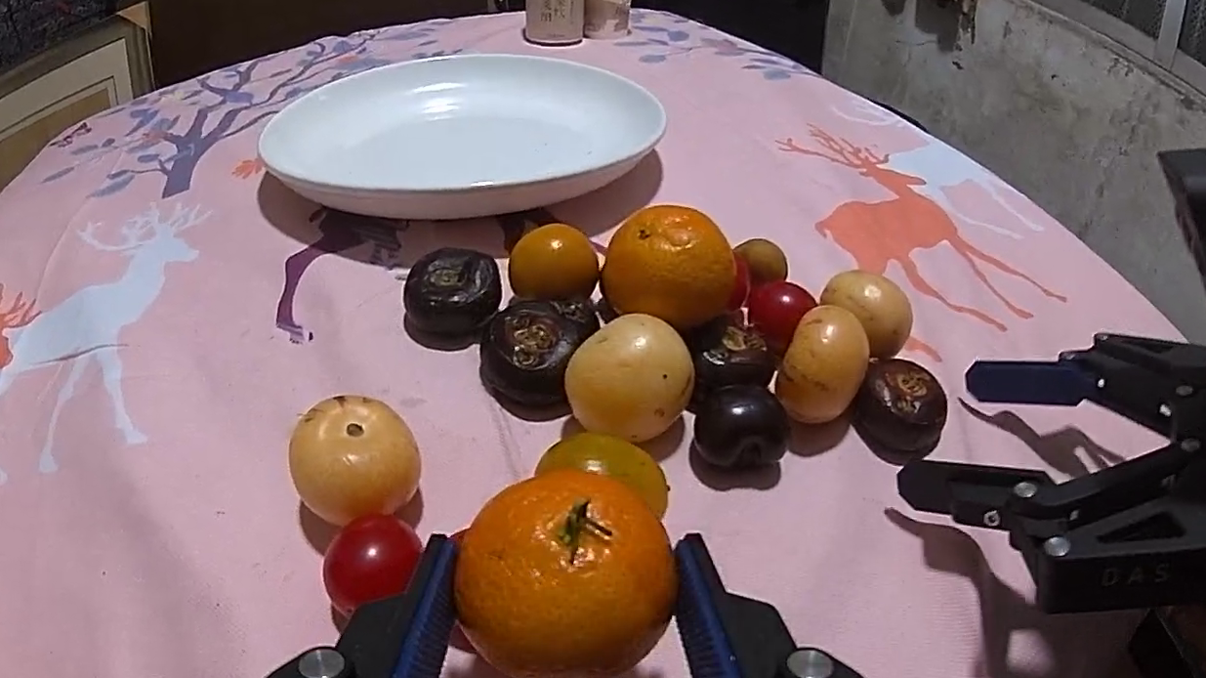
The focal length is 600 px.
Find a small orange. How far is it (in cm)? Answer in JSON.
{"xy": [563, 577], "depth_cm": 10.2}
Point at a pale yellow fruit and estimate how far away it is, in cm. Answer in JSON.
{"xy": [824, 365], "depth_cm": 19.0}
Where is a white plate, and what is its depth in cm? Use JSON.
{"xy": [450, 136], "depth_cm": 37.2}
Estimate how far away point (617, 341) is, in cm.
18.6
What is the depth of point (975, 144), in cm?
123.3
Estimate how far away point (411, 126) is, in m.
0.385
